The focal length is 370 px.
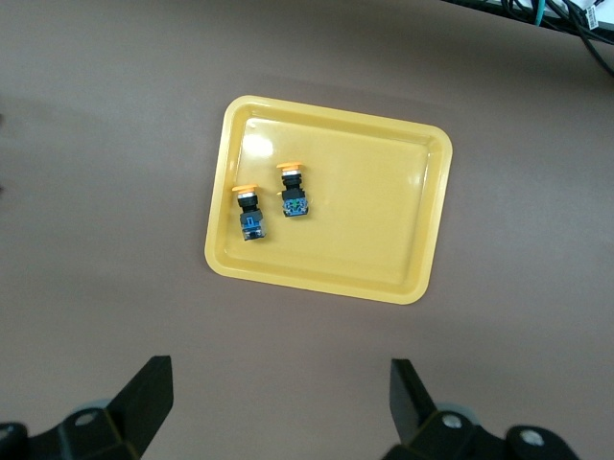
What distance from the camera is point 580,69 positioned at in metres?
0.553

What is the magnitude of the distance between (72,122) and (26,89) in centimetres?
8.4

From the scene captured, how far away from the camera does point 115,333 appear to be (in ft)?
1.915

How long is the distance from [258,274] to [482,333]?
14.20 inches

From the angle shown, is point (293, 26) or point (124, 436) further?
point (293, 26)

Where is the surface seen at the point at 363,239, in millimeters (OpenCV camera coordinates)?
(82, 12, 571)

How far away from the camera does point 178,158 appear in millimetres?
566

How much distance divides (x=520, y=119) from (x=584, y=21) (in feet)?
0.577

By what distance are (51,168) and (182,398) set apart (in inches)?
16.32

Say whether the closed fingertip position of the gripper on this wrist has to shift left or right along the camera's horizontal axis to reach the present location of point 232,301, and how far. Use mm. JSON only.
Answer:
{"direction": "left", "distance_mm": 109}

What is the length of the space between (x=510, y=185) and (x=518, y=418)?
37.1 centimetres

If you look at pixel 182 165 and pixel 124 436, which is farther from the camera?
pixel 182 165

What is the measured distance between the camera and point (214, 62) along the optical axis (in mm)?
556

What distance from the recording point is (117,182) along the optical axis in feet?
1.866

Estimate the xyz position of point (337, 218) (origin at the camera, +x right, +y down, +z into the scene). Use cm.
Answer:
(4.2, -1.9, 56.9)

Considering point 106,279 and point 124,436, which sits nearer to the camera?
point 124,436

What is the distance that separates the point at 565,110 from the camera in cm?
55.7

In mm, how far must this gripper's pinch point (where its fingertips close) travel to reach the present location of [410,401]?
63

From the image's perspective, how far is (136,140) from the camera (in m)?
0.564

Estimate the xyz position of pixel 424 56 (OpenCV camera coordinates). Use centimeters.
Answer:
(17.2, -26.3, 55.3)

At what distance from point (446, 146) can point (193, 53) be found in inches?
15.78

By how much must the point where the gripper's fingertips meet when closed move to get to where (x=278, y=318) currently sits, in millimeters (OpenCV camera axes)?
(-37, 76, 416)

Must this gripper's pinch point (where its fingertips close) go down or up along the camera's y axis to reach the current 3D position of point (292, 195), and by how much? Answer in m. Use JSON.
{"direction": "up", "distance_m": 0.112}

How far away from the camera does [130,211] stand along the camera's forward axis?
0.572 meters

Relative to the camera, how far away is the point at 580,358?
0.581 m
